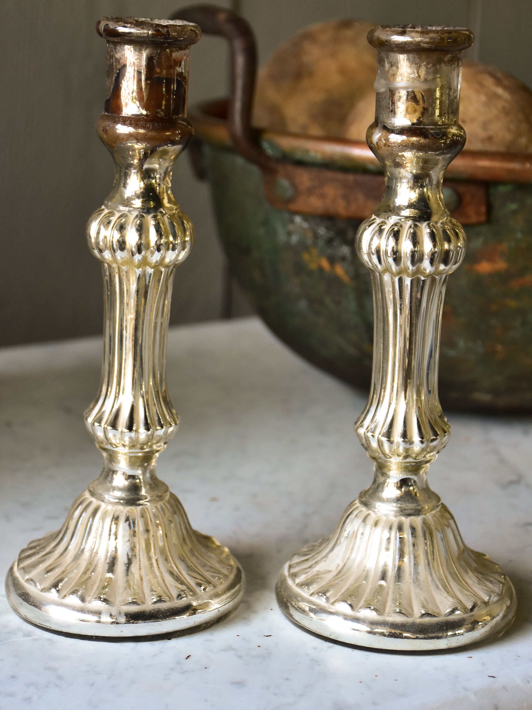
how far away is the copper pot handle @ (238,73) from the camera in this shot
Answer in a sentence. I'd estimate 29.3 inches.
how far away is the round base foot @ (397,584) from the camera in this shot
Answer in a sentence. I'd estimate 22.9 inches.
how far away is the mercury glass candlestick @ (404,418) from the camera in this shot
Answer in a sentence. I'd estimate 22.8 inches.
